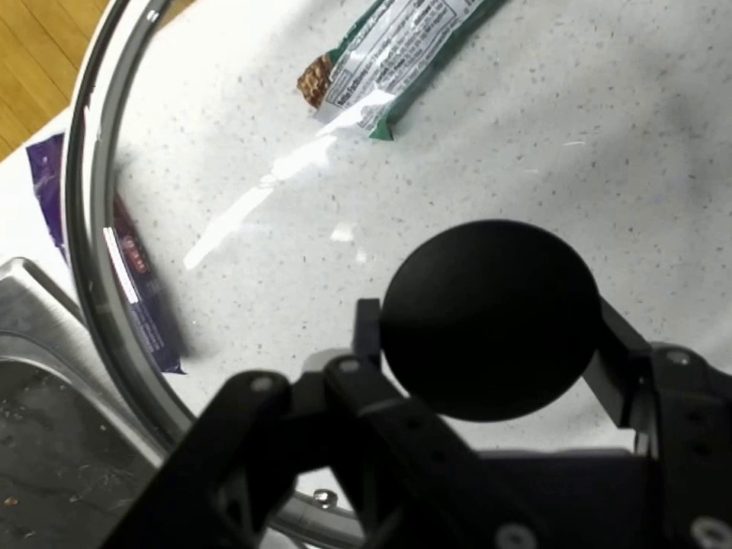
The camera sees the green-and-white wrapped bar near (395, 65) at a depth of 25 cm.
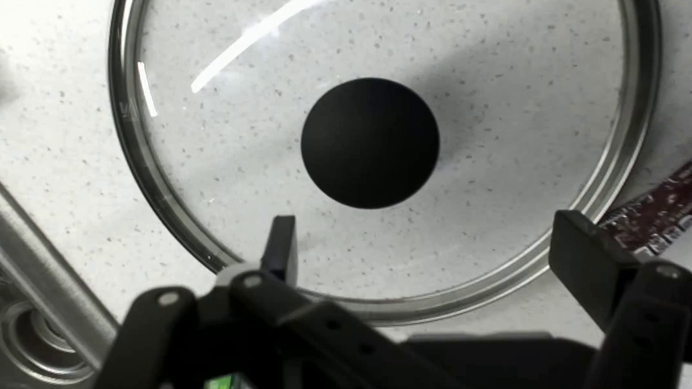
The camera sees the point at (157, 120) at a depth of 27 cm.
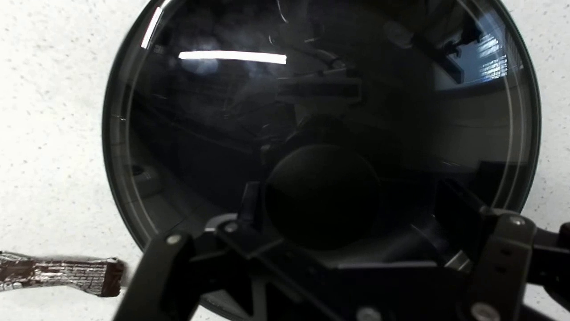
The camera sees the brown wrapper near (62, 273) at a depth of 29 cm.
